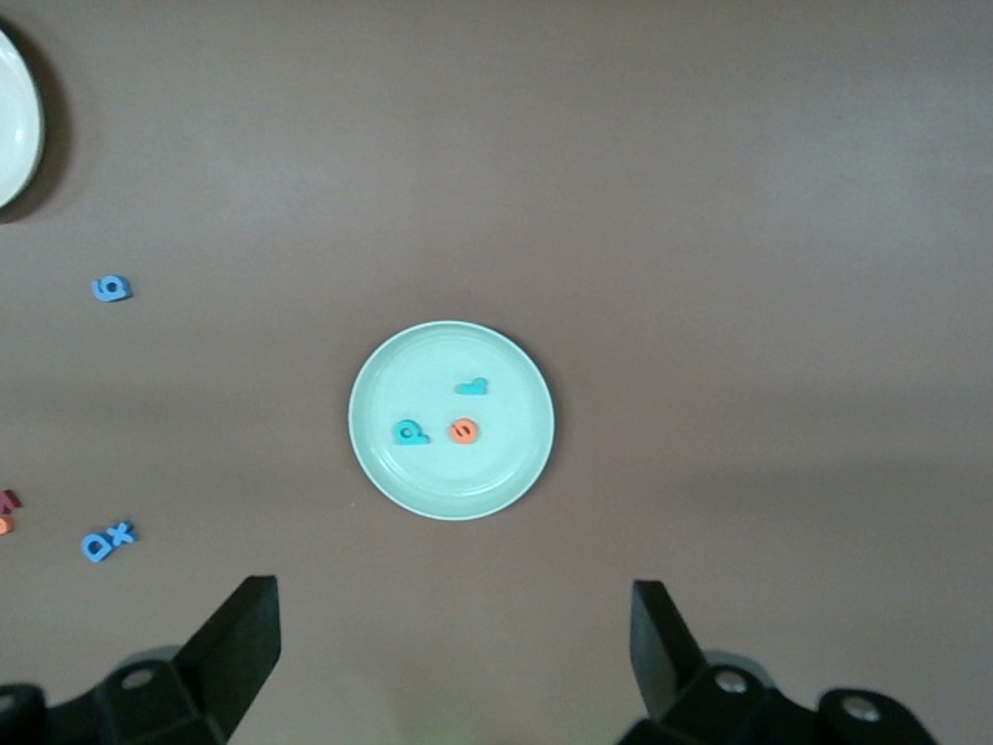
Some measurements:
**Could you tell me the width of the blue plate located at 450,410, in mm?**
198

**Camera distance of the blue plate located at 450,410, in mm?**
595

